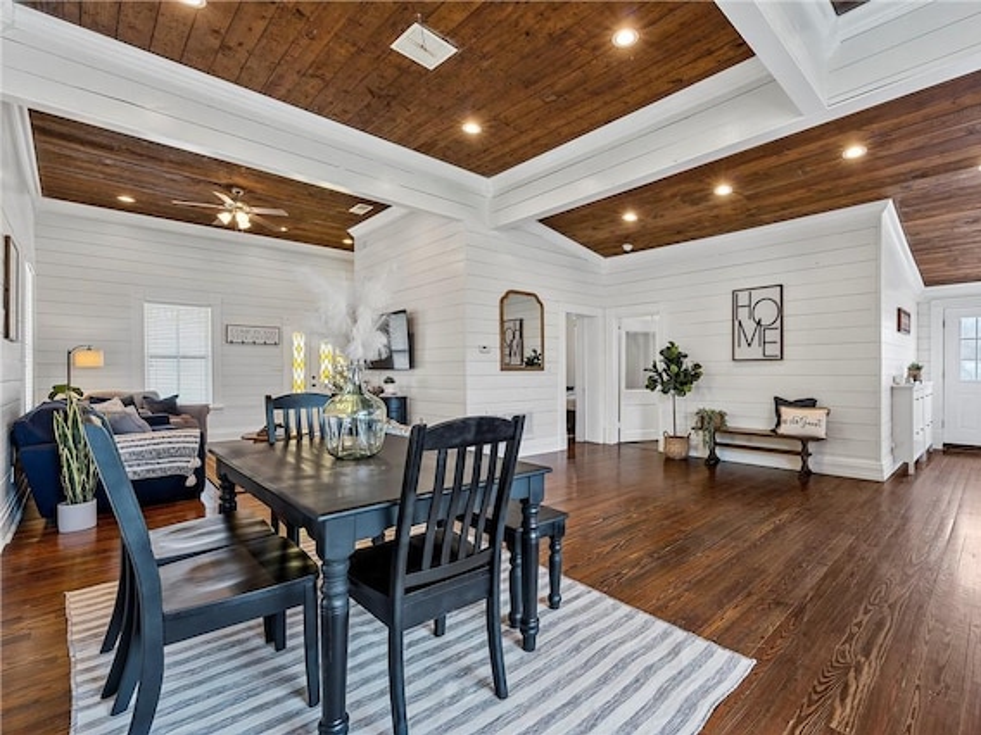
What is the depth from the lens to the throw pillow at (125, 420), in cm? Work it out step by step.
Edges: (104, 413), (151, 430)
Real size across the view ≈ 41.3 cm
Size in the image = √((151 − 104)² + (430 − 413)²) = 50 px
Focal length ≈ 500 px
Distance from the camera = focal length × real size ÷ size in the image = 500 × 41.3 ÷ 50 = 413.0 cm
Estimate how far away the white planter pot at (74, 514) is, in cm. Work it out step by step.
Edges: (57, 516), (97, 516)
Real size across the view ≈ 27.7 cm
Size in the image = 97 − 57 = 40 px
Distance from the camera = focal length × real size ÷ size in the image = 500 × 27.7 ÷ 40 = 346.2 cm
